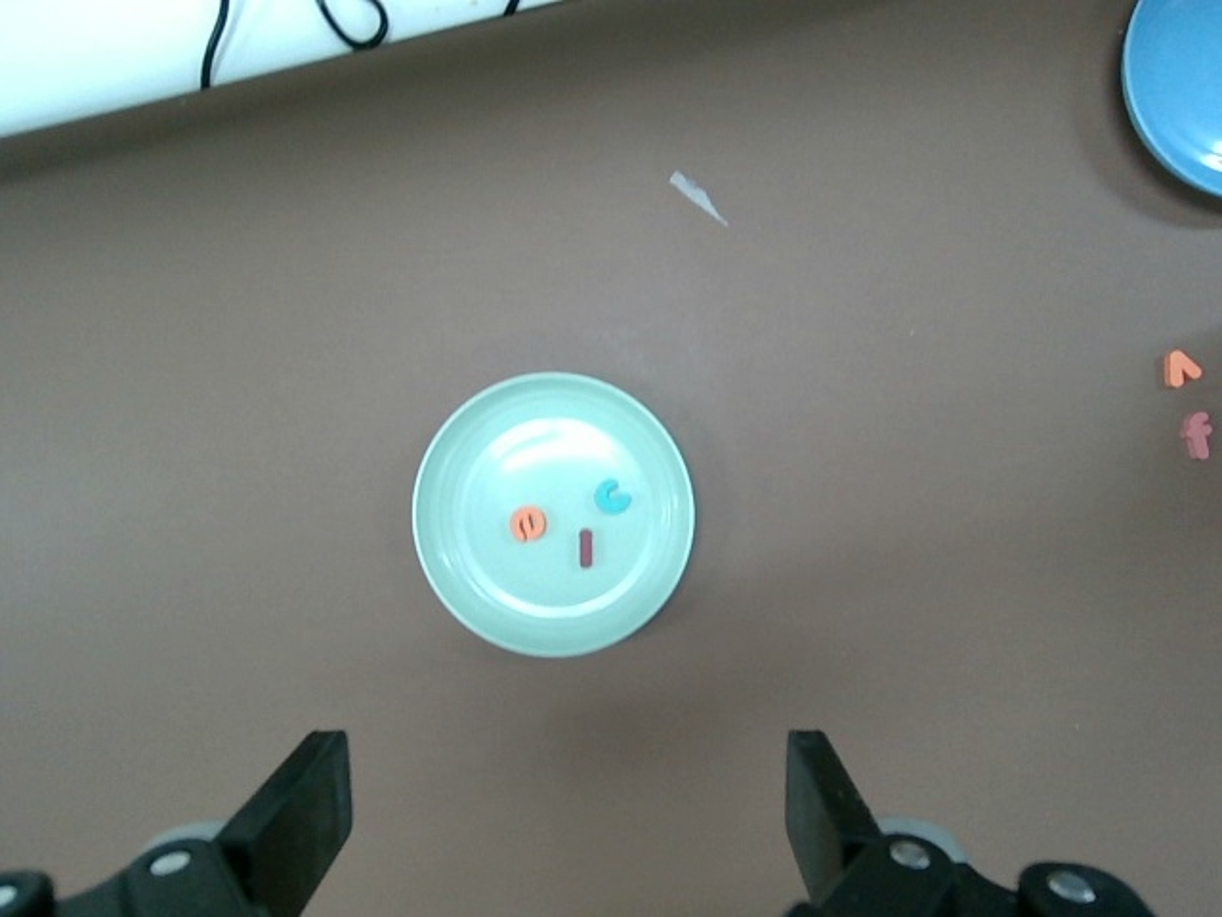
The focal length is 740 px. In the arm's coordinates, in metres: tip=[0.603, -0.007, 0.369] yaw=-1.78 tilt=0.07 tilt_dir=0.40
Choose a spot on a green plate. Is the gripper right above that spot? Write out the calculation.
Green plate: pixel (554, 505)
Spot straight below the gripper: (623, 535)
Offset right in the picture ≈ -0.050 m
Offset up in the picture ≈ 0.023 m
Picture right, in the arm's axes = (cos(yaw), sin(yaw)) = (cos(-1.78), sin(-1.78)) = (-0.208, -0.978)
Picture up, in the arm's axes = (-sin(yaw), cos(yaw)) = (0.978, -0.208)
Move = offset right * picture right + offset up * picture up = -0.050 * (-0.208, -0.978) + 0.023 * (0.978, -0.208) = (0.033, 0.044) m
Target = tip + move = (0.603, -0.007) + (0.033, 0.044) = (0.636, 0.037) m
Length of the move = sqrt(0.033^2 + 0.044^2) = 0.055 m
Lined up (within 0.02 m)? 0.055 >= 0.02, so no
